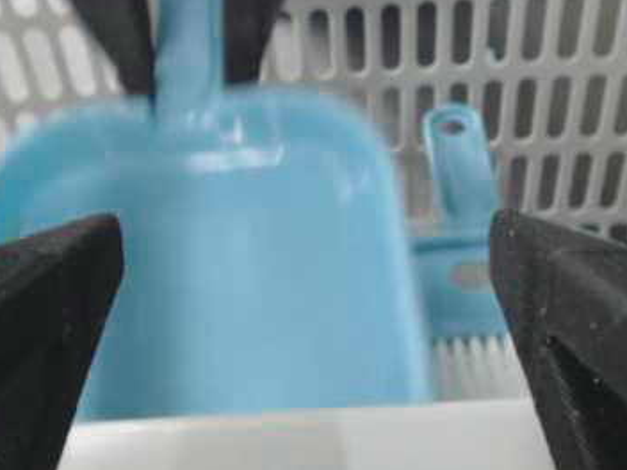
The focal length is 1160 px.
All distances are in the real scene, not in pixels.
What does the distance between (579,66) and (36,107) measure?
21.2 cm

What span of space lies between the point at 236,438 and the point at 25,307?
0.076 m

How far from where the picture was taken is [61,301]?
131mm

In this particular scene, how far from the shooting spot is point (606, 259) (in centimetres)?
12.4

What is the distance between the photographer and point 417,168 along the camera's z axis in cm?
47.8

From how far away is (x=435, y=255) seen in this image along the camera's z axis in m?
0.397

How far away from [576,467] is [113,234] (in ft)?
0.219

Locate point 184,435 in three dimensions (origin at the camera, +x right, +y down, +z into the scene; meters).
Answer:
(-0.021, 0.033, 0.190)

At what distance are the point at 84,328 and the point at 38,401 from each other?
0.046ft

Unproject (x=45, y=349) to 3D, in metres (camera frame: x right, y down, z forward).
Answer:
(-0.030, 0.013, 0.131)

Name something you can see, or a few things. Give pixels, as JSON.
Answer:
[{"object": "dustpan", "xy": [195, 267]}]

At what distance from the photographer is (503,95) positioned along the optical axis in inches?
17.76

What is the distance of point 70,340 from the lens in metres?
0.137

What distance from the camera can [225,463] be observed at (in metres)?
0.186

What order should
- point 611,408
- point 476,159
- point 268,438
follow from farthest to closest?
point 476,159, point 268,438, point 611,408

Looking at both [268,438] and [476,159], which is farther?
[476,159]

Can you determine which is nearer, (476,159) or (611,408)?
(611,408)

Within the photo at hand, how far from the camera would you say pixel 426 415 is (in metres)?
0.190
